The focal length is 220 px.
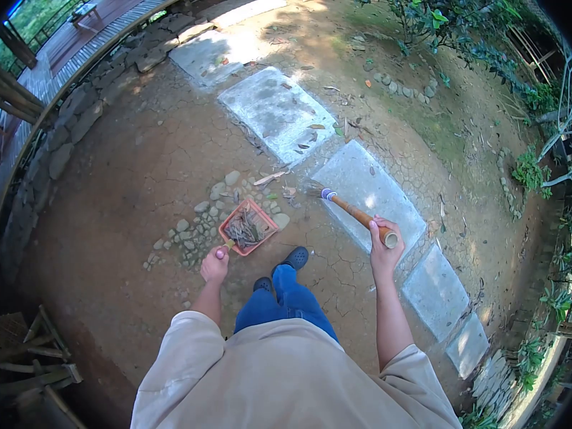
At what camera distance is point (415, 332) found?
1372 millimetres

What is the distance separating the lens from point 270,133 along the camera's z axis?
1.455 m

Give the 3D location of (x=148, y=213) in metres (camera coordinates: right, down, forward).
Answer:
(-0.947, -0.010, 1.310)

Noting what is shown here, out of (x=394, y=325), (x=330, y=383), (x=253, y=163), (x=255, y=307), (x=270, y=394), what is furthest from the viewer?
(x=253, y=163)

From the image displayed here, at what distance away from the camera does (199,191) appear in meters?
1.378

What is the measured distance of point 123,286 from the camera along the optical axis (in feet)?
4.043

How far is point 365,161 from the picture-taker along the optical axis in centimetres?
149.0

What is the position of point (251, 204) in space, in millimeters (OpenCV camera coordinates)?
(-208, -58, 1336)

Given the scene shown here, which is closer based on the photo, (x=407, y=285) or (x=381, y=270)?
(x=381, y=270)

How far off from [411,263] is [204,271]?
4.800 ft

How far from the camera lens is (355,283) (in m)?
1.402

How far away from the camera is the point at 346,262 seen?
1.409 m

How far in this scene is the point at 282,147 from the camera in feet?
4.746

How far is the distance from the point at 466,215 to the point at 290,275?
5.901 feet

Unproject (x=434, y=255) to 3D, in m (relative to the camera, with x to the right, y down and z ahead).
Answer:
(1.210, 0.325, 1.470)

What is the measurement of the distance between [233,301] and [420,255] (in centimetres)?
142.9

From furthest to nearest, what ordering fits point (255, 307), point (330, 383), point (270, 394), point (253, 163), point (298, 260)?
point (253, 163) > point (298, 260) > point (255, 307) > point (330, 383) > point (270, 394)

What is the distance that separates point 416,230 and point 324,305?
89.5 cm

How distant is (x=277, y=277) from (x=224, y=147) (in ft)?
3.053

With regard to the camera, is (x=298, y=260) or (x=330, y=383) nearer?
(x=330, y=383)

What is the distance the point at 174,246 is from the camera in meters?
1.308

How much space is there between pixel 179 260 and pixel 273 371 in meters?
1.245
